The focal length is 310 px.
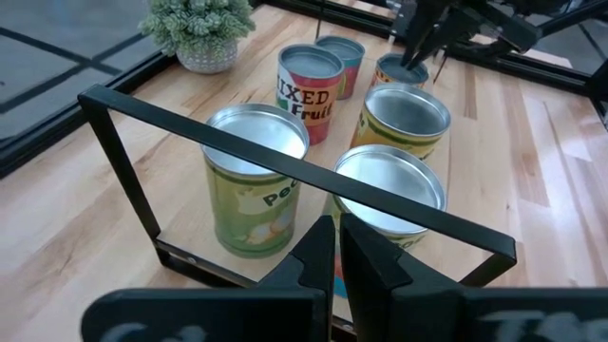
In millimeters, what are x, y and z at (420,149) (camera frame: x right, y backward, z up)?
(84, -227, 18)

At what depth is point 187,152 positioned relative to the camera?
1.222ft

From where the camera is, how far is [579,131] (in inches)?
20.86

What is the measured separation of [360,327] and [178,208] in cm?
28.0

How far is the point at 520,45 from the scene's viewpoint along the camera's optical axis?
0.291 metres

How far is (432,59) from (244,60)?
386mm

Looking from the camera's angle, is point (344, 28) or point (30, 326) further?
point (344, 28)

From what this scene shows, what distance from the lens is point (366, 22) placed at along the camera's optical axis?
0.696 m

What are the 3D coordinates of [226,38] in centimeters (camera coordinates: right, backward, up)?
(-11.3, -43.1, 19.1)

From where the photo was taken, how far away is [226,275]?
24.4 cm

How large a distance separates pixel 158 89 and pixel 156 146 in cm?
12.0

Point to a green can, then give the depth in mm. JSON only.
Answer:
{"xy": [257, 180], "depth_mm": 179}

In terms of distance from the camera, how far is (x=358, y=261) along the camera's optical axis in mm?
79

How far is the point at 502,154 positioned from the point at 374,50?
1.058ft

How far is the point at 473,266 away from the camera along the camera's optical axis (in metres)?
0.319

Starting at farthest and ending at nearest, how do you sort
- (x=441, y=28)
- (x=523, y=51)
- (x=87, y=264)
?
(x=441, y=28) > (x=523, y=51) > (x=87, y=264)

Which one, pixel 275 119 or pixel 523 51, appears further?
pixel 523 51

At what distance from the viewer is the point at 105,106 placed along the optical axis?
0.143 metres
